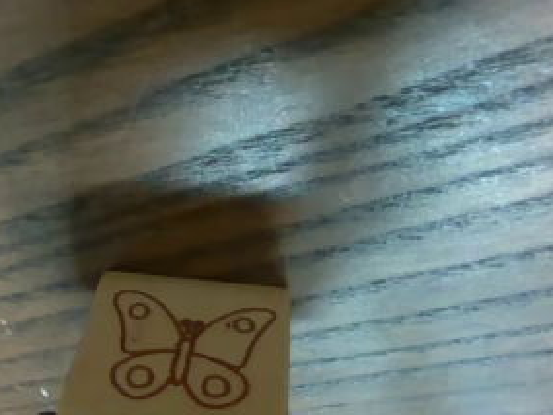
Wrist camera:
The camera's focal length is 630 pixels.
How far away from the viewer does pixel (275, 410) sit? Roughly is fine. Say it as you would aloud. nine centimetres
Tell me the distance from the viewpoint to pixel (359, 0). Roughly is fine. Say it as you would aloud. seven centimetres
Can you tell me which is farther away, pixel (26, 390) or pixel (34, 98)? pixel (26, 390)
